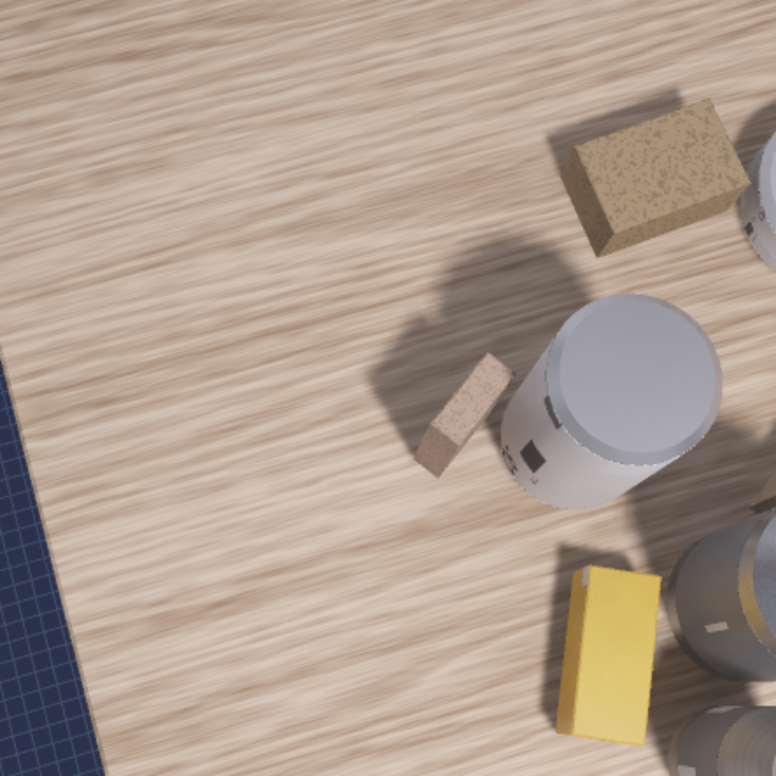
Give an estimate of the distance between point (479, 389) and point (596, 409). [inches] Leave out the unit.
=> 2.3
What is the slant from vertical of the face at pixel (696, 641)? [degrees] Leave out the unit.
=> 0
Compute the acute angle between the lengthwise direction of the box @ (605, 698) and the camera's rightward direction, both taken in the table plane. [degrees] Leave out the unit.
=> 82
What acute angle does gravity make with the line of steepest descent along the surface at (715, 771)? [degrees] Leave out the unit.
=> 0
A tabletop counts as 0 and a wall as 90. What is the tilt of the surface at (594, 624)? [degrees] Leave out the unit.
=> 1
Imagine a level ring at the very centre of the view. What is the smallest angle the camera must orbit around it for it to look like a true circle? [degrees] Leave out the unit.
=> 14
